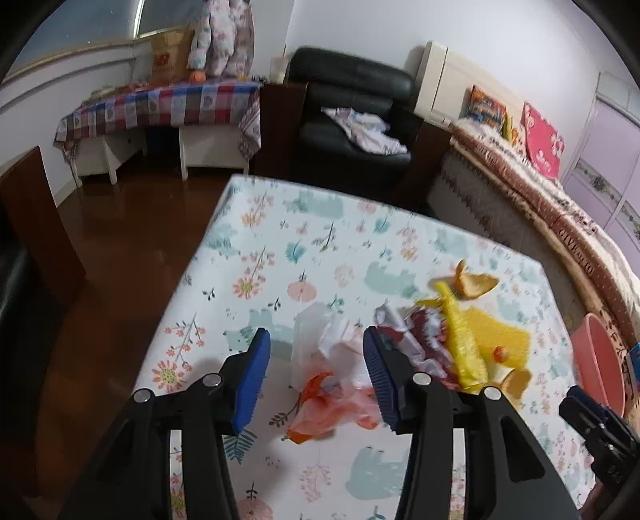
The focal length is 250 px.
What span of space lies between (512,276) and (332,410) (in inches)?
13.22

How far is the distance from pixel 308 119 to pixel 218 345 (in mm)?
1168

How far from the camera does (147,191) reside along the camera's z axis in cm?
104.9

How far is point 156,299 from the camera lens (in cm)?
69.6

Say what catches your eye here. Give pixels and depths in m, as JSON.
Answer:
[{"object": "orange wrapper", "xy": [320, 404], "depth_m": 0.117}]

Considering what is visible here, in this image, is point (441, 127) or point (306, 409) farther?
point (441, 127)

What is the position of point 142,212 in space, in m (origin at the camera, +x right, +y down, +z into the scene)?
(-0.847, -0.286, 0.943)

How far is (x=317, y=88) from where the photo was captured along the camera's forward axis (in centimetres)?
115.8

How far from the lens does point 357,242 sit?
25.5 centimetres

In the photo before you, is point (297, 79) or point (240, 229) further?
point (297, 79)

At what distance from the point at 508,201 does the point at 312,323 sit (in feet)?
3.08

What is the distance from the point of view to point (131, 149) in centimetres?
112.0

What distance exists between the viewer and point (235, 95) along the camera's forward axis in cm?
82.5

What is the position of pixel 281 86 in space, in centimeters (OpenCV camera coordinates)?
(-15.5, -76.6, 79.8)

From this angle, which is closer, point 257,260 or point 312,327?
point 312,327

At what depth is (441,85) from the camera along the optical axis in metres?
1.18

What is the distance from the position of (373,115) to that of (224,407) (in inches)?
61.53

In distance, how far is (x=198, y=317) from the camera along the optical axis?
16.0cm
